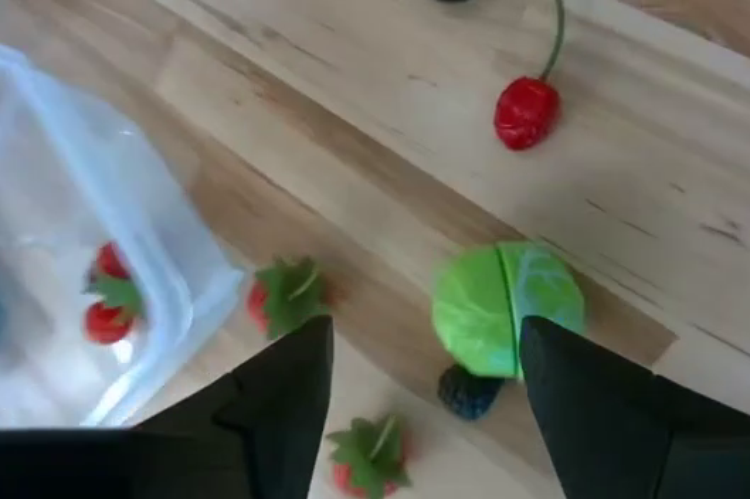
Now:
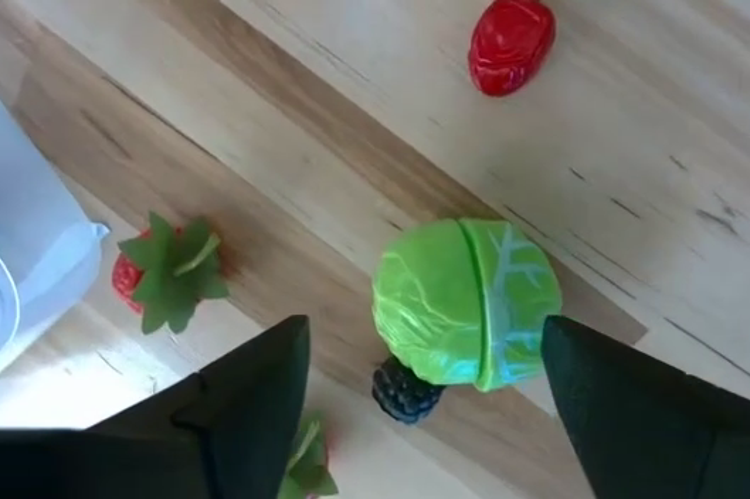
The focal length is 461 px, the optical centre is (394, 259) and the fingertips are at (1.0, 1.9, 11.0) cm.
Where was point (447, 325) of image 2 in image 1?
[484, 317]
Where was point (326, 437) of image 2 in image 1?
[402, 439]
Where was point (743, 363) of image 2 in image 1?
out of view
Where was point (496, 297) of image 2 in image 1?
[520, 294]
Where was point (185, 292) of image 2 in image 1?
[295, 313]
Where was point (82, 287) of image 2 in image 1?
[223, 317]
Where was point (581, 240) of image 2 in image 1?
[606, 257]
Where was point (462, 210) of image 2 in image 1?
[501, 238]
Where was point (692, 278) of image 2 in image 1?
[707, 285]
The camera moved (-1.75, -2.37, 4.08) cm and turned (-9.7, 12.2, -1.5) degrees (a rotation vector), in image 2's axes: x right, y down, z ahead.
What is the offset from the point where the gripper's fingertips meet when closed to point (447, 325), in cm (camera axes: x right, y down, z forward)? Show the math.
In image 1: (484, 317)
Lens distortion: small
Corrected for the turn = (484, 317) rotated by (9.7, -12.2, 1.5) degrees = (384, 239)
Disparity in y = 239 - 325 = -86 px
Pixels from centre = 239 - 259 = -20 px
Depth = (focal length · move down - pixels from centre · move ahead) / disparity = (461 · (-2.37) - (-20) · 4.08) / (-86) = (-1092.57 - (-81.6)) / (-86) = -1010.97 / (-86) = 11.8 cm
Right of the camera = (x - centre x) · depth / focal length = (447 - 394) · 11.8 / 461 = 1.4 cm
Down from the camera = (y - centre y) · depth / focal length = (325 - 259) · 11.8 / 461 = 1.7 cm
Offset = (right, down, depth) - fingertips = (1.4, 1.7, 11.8) - (1.0, 1.9, 11.0) = (0.4, -0.2, 0.8) cm
Would the fingertips close on that exact spot? maybe
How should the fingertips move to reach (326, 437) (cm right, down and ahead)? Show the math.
In image 1: (402, 439)
Lens distortion: small
Corrected for the turn = (402, 439) rotated by (9.7, -12.2, 1.5) degrees = (301, 355)
Disparity in y = 355 - 437 = -82 px
Pixels from centre = 355 - 259 = 96 px
Depth = (focal length · move down - pixels from centre · move ahead) / disparity = (461 · (-2.37) - 96 · 4.08) / (-82) = (-1092.57 - 391.68) / (-82) = -1484.25 / (-82) = 18.1 cm
Right of the camera = (x - centre x) · depth / focal length = (326 - 394) · 18.1 / 461 = -2.7 cm
Down from the camera = (y - centre y) · depth / focal length = (437 - 259) · 18.1 / 461 = 7.0 cm
Offset = (right, down, depth) - fingertips = (-2.7, 7.0, 18.1) - (1.0, 1.9, 11.0) = (-3.7, 5.1, 7.1) cm
Would the fingertips close on that exact spot? no
